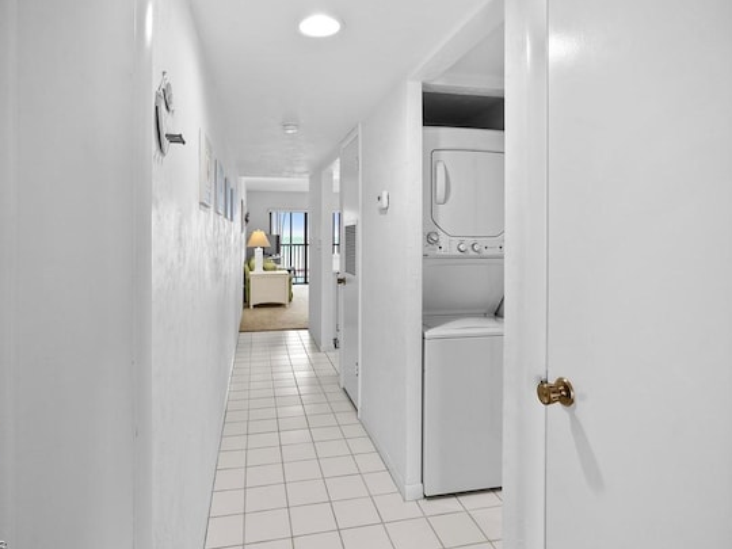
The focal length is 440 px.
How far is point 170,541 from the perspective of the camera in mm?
1178

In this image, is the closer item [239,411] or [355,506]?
[355,506]

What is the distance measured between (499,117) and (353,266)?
149 centimetres

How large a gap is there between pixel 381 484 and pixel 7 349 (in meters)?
2.11

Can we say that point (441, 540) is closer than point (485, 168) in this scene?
Yes

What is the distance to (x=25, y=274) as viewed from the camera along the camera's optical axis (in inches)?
28.9

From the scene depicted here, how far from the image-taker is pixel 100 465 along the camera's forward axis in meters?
0.84

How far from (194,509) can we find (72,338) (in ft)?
3.69

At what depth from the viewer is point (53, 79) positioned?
2.43ft

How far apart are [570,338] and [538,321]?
0.15 meters

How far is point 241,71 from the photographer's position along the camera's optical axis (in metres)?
2.18

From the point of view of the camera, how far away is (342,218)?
3888mm

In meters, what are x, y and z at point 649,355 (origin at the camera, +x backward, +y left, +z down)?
(-0.87, -0.54, 0.15)

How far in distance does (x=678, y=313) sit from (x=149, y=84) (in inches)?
43.8

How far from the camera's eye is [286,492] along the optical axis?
230 cm

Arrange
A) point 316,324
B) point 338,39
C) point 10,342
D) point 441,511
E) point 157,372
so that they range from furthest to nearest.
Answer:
point 316,324 → point 441,511 → point 338,39 → point 157,372 → point 10,342

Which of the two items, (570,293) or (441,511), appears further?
(441,511)

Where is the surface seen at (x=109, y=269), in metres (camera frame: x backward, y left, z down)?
(-0.85, 0.51, -0.01)

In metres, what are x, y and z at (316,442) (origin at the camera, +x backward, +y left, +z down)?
(-2.91, 0.33, 1.11)

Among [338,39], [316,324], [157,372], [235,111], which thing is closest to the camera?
[157,372]

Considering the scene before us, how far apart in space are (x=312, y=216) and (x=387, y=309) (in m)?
3.76

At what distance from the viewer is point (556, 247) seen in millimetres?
1131

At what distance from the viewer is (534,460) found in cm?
124
